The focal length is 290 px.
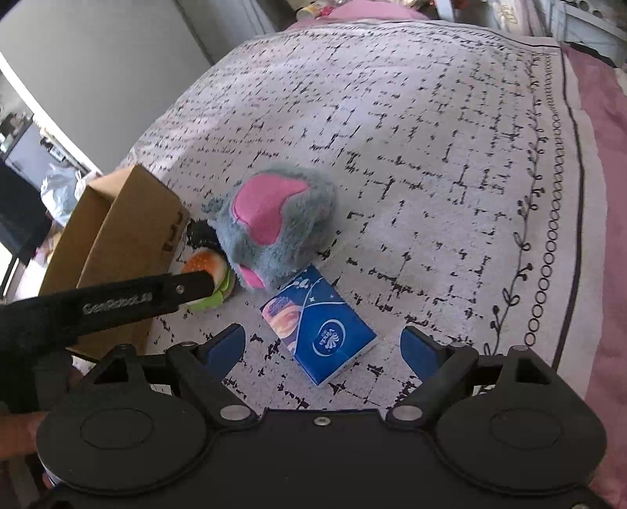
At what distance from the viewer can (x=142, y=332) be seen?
0.254 meters

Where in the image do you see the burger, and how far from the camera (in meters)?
[207,262], 0.230 meters

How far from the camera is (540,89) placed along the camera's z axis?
26.6cm

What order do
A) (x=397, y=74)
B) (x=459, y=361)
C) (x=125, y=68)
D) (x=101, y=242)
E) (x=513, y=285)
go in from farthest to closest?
(x=125, y=68)
(x=397, y=74)
(x=101, y=242)
(x=513, y=285)
(x=459, y=361)

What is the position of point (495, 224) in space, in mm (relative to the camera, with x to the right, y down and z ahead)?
(140, -27, 206)

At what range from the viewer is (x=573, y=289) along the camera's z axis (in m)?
0.165

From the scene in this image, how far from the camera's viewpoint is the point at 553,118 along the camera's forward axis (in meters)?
0.236

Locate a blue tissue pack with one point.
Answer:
(319, 331)

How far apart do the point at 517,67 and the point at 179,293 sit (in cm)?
49.4

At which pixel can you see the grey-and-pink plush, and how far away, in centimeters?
[274, 223], 18.4 centimeters

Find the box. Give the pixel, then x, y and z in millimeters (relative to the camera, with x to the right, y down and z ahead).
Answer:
[122, 239], at (-193, -18, 234)

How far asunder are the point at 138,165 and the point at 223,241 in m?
0.149

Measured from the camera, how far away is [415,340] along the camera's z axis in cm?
10.9

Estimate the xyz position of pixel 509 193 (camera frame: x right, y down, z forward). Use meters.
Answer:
(0.162, -0.056, 0.212)

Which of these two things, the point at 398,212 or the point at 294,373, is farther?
the point at 398,212

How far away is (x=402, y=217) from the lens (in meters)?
0.232

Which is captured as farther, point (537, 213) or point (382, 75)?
point (382, 75)

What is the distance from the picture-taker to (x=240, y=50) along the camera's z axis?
1.890 feet

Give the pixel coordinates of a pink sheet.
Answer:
(603, 157)

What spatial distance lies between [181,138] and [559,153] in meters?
0.554

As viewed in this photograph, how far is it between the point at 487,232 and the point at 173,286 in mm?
222

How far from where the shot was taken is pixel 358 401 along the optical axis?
0.178 metres
